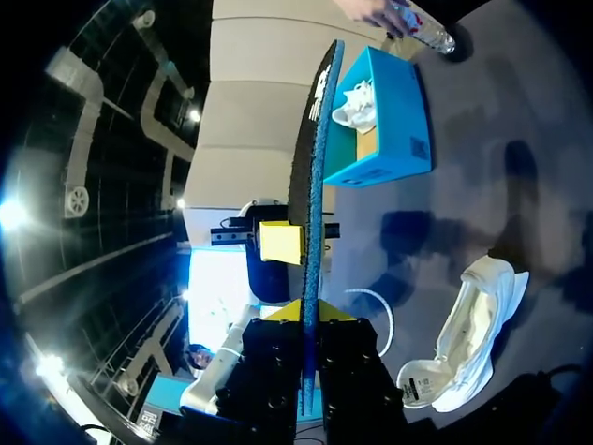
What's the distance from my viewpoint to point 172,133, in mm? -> 3951
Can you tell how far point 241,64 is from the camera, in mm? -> 1523
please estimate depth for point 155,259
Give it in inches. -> 163.7
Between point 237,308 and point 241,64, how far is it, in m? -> 2.476
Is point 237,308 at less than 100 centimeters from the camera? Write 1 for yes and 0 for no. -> 0
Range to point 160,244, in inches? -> 171.1
